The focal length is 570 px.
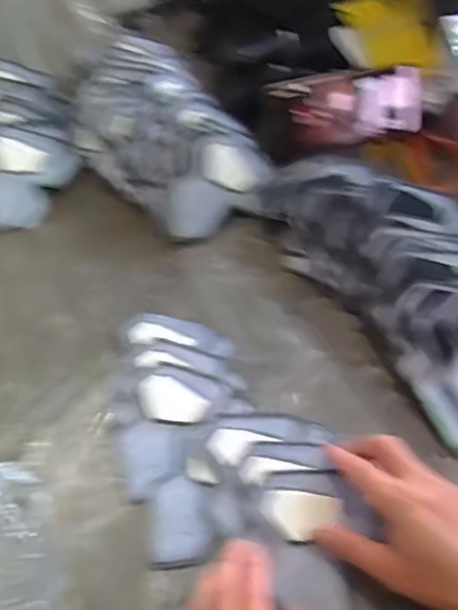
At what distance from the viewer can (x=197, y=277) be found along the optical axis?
58.7 centimetres

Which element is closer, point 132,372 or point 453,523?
point 453,523

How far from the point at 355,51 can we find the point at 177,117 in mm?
214

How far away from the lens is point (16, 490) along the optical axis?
1.557ft

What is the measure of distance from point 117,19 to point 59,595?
798mm

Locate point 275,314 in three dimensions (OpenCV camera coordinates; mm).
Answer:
(44, 9, 567)

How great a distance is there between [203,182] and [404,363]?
269 millimetres

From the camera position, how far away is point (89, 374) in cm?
54.1

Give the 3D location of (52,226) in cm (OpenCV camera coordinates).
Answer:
(-20.7, -9.2, 65.2)

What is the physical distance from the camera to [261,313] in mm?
569

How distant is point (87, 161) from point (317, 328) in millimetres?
333

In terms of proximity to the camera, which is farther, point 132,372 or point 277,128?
point 277,128

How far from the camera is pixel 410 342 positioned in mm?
512

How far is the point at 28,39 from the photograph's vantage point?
2.634 ft

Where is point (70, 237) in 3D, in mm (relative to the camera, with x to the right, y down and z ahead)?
(-182, -78, 642)

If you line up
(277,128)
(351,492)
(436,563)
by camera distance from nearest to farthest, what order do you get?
(436,563) < (351,492) < (277,128)

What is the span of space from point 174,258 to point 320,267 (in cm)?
14.8

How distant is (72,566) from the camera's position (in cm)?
44.7

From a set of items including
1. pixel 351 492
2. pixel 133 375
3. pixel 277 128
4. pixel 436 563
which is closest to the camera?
pixel 436 563

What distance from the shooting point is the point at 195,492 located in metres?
0.472

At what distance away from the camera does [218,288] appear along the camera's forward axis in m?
0.582

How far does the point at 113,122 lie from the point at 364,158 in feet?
0.919

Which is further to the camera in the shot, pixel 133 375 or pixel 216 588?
pixel 133 375
